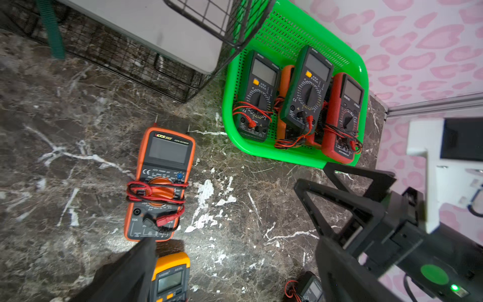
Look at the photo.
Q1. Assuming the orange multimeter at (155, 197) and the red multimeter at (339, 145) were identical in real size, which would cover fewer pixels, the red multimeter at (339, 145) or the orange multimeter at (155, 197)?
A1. The red multimeter

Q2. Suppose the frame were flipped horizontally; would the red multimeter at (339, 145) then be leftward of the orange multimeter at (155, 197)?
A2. Yes

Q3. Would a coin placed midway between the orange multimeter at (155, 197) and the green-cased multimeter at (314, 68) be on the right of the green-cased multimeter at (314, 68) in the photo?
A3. No

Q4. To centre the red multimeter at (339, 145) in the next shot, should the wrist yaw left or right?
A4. Right

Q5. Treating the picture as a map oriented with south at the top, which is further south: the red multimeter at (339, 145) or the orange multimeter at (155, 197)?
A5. The red multimeter

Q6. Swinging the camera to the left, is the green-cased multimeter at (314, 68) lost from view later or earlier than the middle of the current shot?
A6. Earlier

